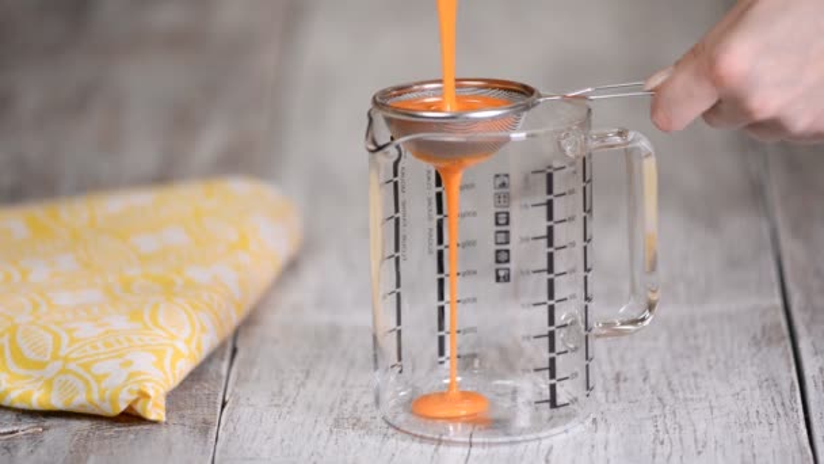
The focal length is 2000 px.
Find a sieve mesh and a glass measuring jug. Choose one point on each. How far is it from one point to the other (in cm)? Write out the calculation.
Sieve mesh: at (457, 122), depth ≈ 84.9 cm
Glass measuring jug: at (496, 262), depth ≈ 91.6 cm
Difference across the image ≈ 6.3 cm
Depth difference = 91.6 - 84.9 = 6.7 cm
Distance = sqrt(difference across the image^2 + depth difference^2) = sqrt(6.3^2 + 6.7^2) = 9.2 cm
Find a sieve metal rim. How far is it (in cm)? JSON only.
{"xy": [456, 116], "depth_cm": 84.6}
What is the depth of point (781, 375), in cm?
93.6
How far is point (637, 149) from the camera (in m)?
0.890
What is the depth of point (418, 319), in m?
0.956
